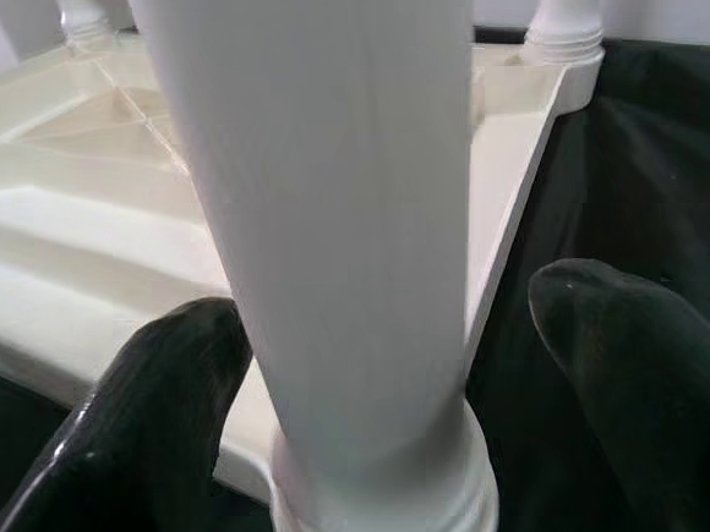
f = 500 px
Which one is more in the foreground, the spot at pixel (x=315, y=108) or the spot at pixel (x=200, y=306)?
spot at pixel (x=315, y=108)
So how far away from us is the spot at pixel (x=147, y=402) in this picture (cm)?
6.3
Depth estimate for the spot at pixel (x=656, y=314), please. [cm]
7.1
